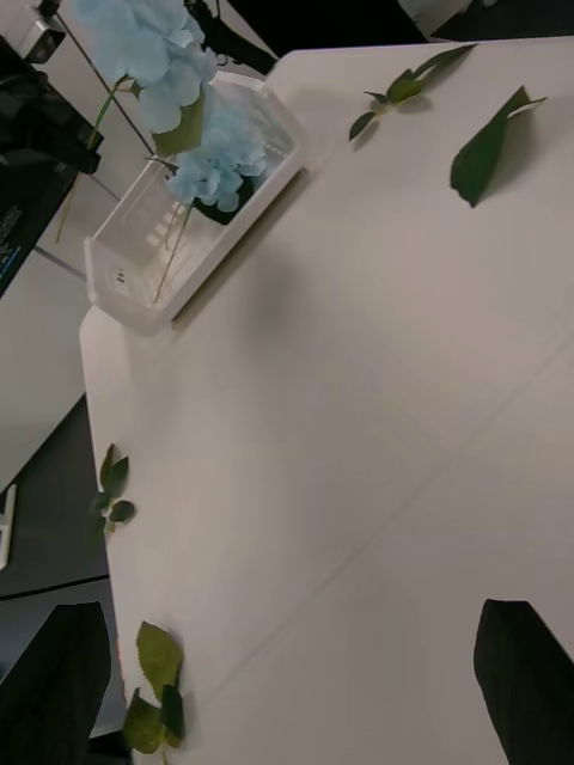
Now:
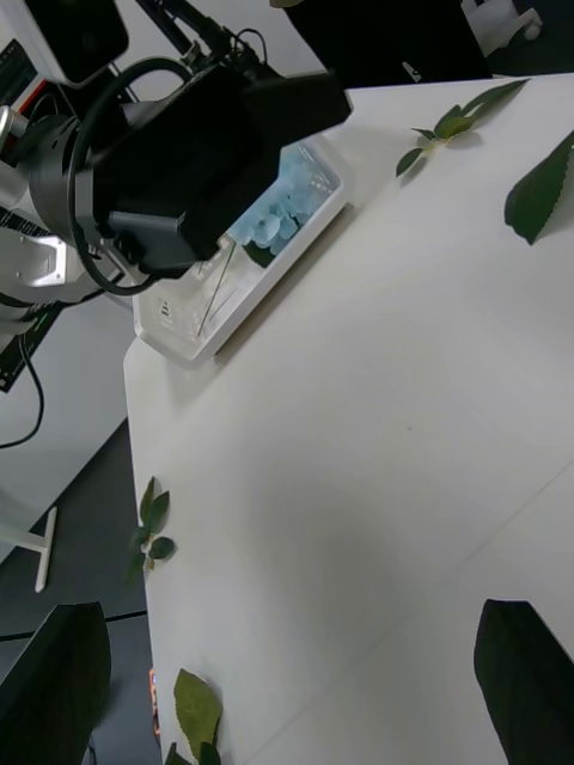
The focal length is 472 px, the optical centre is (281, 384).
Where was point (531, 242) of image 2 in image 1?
[473, 205]
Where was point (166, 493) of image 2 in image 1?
[126, 458]
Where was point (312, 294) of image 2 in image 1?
[267, 259]
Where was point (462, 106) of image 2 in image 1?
[413, 70]
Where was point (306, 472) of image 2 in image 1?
[261, 431]
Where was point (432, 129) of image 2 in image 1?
[384, 93]
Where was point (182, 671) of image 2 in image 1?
[144, 623]
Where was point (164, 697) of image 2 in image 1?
[127, 648]
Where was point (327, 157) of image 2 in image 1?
[280, 119]
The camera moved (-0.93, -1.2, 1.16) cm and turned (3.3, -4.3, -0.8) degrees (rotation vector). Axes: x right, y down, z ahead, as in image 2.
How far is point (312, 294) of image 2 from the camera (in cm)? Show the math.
In image 1: (267, 259)
Lens distortion: small
Without the rotation = (267, 259) rotated by (-3.3, 4.3, 0.8) degrees = (304, 288)
Shift in x = 304 - 312 = -8 px, too small to triangulate
Depth ≈ 61.4 cm
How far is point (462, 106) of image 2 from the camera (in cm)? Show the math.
In image 1: (413, 70)
Lens distortion: small
Without the rotation = (413, 70) rotated by (-3.3, 4.3, 0.8) degrees = (451, 103)
Shift in x = 451 - 462 = -11 px
Pixels from centre = 451 - 281 = 170 px
Depth = (focal length × move right - pixels from centre × move ahead) / shift = (472 × (-0.93) - 170 × 1.16) / (-11) = (-438.96 - 197.2) / (-11) = -636.16 / (-11) = 57.8 cm
